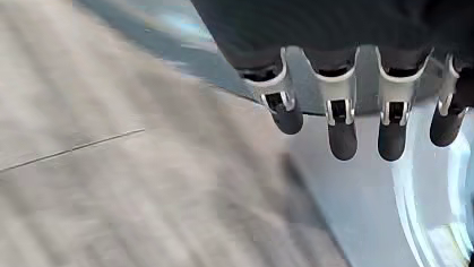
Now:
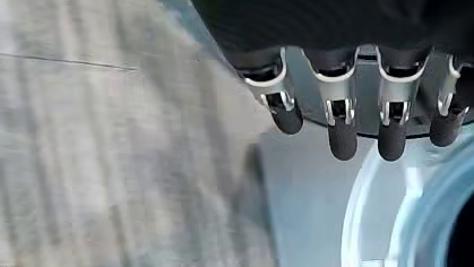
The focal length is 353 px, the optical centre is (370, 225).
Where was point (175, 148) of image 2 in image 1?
[221, 183]
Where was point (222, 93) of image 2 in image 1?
[241, 119]
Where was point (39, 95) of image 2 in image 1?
[95, 179]
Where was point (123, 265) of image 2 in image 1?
out of view
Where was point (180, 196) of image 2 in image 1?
[241, 224]
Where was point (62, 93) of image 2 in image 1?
[113, 170]
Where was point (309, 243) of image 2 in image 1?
[368, 230]
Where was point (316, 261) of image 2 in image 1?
[380, 244]
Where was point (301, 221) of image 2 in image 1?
[354, 211]
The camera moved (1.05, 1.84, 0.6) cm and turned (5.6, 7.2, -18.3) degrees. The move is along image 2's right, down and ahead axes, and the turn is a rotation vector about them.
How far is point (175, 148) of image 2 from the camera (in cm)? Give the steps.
Match in image 1: (221, 183)
Lens distortion: small
With the camera's turn undone = (221, 183) rotated by (-5.6, -7.2, 18.3) degrees = (186, 162)
Shift in y = 162 − 148 = 14 px
Pixels from centre = 162 − 225 = -63 px
Depth = (focal length × move down − pixels from centre × move ahead) / shift = (353 × 1.84 − (-63) × 0.6) / 14 = (649.52 − (-37.8)) / 14 = 687.32 / 14 = 49.1 cm
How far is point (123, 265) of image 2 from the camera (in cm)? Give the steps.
Match in image 1: out of view, so can't triangulate
Depth ≈ 43.9 cm
